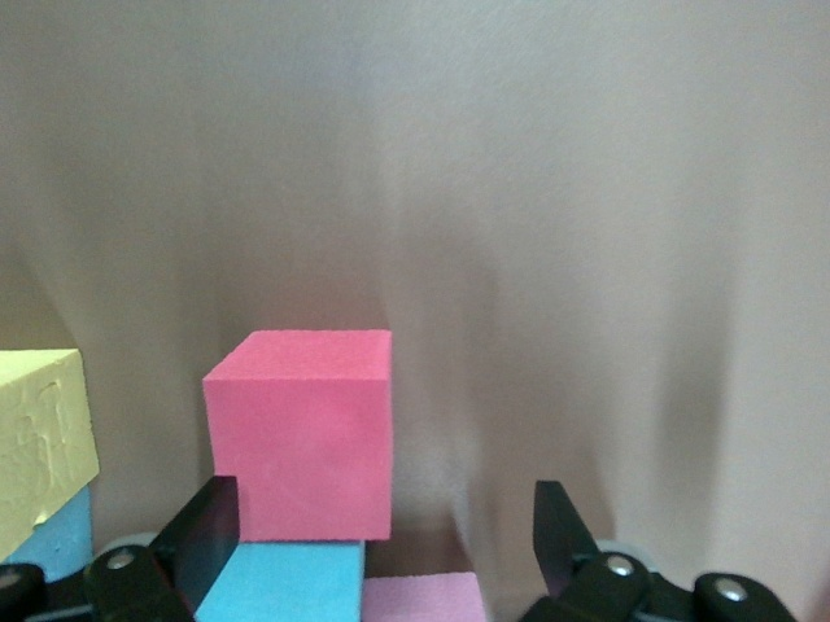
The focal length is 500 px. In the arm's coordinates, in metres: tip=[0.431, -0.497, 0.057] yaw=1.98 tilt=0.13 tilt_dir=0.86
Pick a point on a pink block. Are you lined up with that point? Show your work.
Pink block: pixel (298, 401)
Where the gripper would land: (387, 500)
Offset right in the picture ≈ -0.027 m
Offset up in the picture ≈ 0.037 m
Picture right, in the arm's axes = (cos(yaw), sin(yaw)) = (cos(1.98), sin(1.98)) = (-0.398, 0.917)
Picture up, in the arm's axes = (-sin(yaw), cos(yaw)) = (-0.917, -0.398)
Move = offset right × picture right + offset up × picture up = -0.027 × (-0.398, 0.917) + 0.037 × (-0.917, -0.398) = (-0.023, -0.039) m
New position = tip + move = (0.431, -0.497) + (-0.023, -0.039) = (0.408, -0.536) m
Length of the move = √((-0.023)² + (-0.039)²) = 0.045 m
Lined up (within 0.02 m)? 0.045 ≥ 0.02, so no
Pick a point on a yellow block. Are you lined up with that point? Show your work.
Yellow block: pixel (47, 443)
Where the gripper would land: (387, 500)
Offset right in the picture ≈ -0.131 m
Offset up in the picture ≈ 0.009 m
Picture right, in the arm's axes = (cos(yaw), sin(yaw)) = (cos(1.98), sin(1.98)) = (-0.398, 0.917)
Picture up, in the arm's axes = (-sin(yaw), cos(yaw)) = (-0.917, -0.398)
Move = offset right × picture right + offset up × picture up = -0.131 × (-0.398, 0.917) + 0.009 × (-0.917, -0.398) = (0.044, -0.124) m
New position = tip + move = (0.431, -0.497) + (0.044, -0.124) = (0.475, -0.621) m
Length of the move = √(0.044² + (-0.124)²) = 0.132 m
Lined up (within 0.02 m)? 0.132 ≥ 0.02, so no
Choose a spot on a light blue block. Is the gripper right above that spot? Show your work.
Light blue block: pixel (275, 582)
Where the gripper would land: (387, 500)
Offset right in the picture ≈ -0.039 m
Offset up in the picture ≈ -0.029 m
Picture right, in the arm's axes = (cos(yaw), sin(yaw)) = (cos(1.98), sin(1.98)) = (-0.398, 0.917)
Picture up, in the arm's axes = (-sin(yaw), cos(yaw)) = (-0.917, -0.398)
Move = offset right × picture right + offset up × picture up = -0.039 × (-0.398, 0.917) + (-0.029) × (-0.917, -0.398) = (0.042, -0.024) m
New position = tip + move = (0.431, -0.497) + (0.042, -0.024) = (0.473, -0.521) m
Length of the move = √(0.042² + (-0.024)²) = 0.048 m
Lined up (within 0.02 m)? 0.048 ≥ 0.02, so no
